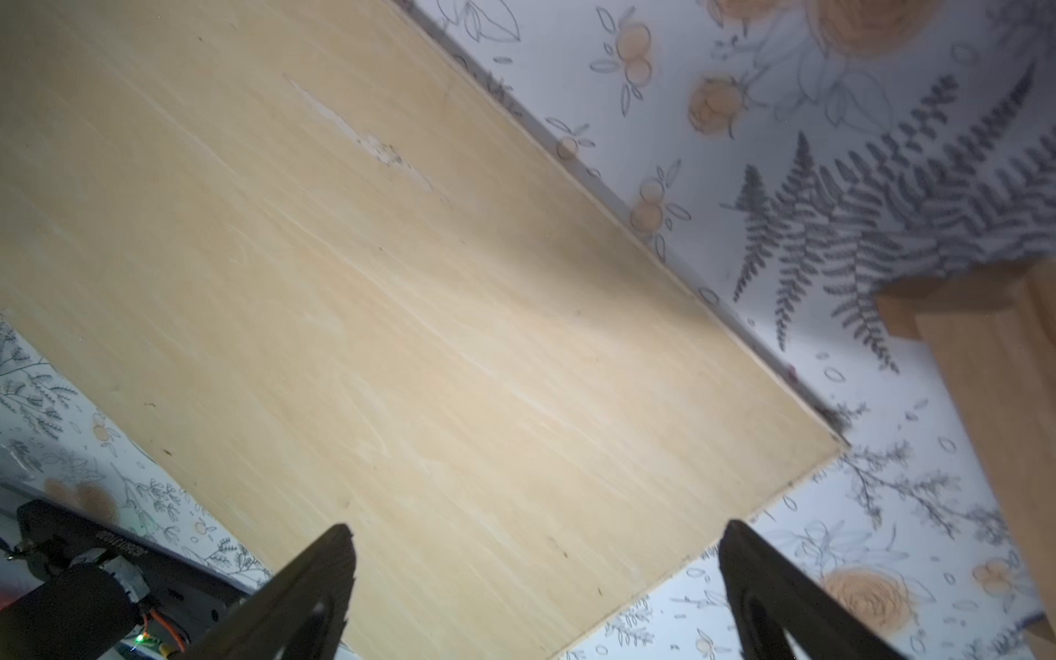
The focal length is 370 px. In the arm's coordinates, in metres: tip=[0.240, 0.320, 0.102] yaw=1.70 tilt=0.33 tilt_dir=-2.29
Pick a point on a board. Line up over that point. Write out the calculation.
Board: at (370, 286)
Where the gripper would land: (574, 406)
Offset right in the picture ≈ -0.103 m
Offset up in the picture ≈ 0.051 m
Picture right, in the arm's axes = (cos(yaw), sin(yaw)) = (cos(1.70), sin(1.70)) = (-0.129, 0.992)
Picture up, in the arm's axes = (-sin(yaw), cos(yaw)) = (-0.992, -0.129)
Move = offset right × picture right + offset up × picture up = -0.103 × (-0.129, 0.992) + 0.051 × (-0.992, -0.129) = (-0.037, -0.109) m
Target = tip + move = (0.240, 0.320) + (-0.037, -0.109) = (0.203, 0.211) m
Distance to move = √((-0.037)² + (-0.109)²) = 0.115 m
Lined up before the move (within 0.02 m)? 0.115 ≥ 0.02, so no
